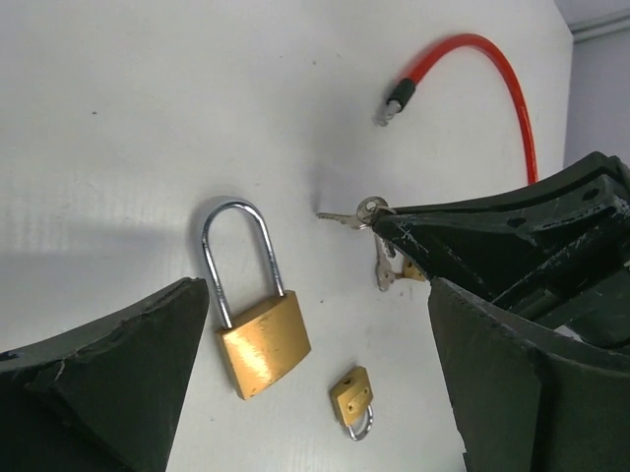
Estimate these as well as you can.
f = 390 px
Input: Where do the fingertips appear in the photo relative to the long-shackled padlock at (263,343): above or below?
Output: above
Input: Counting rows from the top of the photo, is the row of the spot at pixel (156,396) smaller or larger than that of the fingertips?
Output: larger
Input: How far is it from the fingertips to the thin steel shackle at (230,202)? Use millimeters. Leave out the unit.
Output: 94
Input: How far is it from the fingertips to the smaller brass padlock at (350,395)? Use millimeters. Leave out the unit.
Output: 180
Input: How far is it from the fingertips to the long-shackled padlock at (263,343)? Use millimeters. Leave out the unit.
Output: 95
